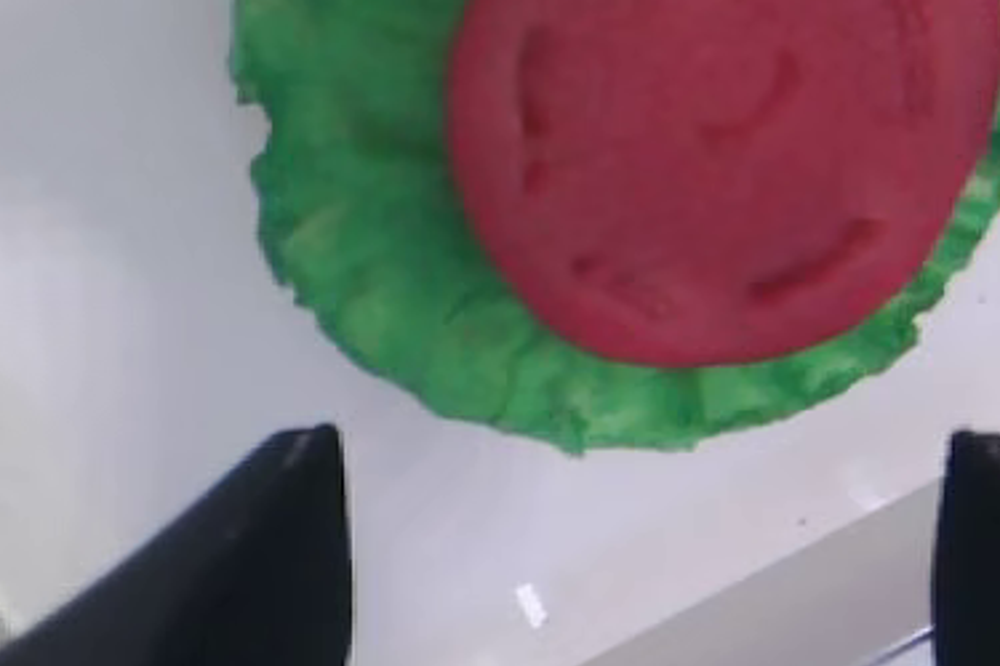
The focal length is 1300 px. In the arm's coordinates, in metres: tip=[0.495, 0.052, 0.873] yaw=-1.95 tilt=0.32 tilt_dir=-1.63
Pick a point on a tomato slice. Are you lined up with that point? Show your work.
Tomato slice: pixel (726, 54)
Where the gripper would land: (502, 265)
Error right in the image ≈ 0.031 m
Error up in the image ≈ 0.028 m
Image right, in the arm's axes = (cos(yaw), sin(yaw)) = (cos(-1.95), sin(-1.95)) = (-0.370, -0.929)
Image up, in the arm's axes = (-sin(yaw), cos(yaw)) = (0.929, -0.370)
Move = error right · image right + error up · image up = 0.031 · (-0.370, -0.929) + 0.028 · (0.929, -0.370) = (0.015, -0.039) m
Target = tip + move = (0.495, 0.052) + (0.015, -0.039) = (0.510, 0.013) m
Distance to move = √(0.015² + (-0.039)²) = 0.042 m
Lined up (within 0.02 m)? 0.042 ≥ 0.02, so no
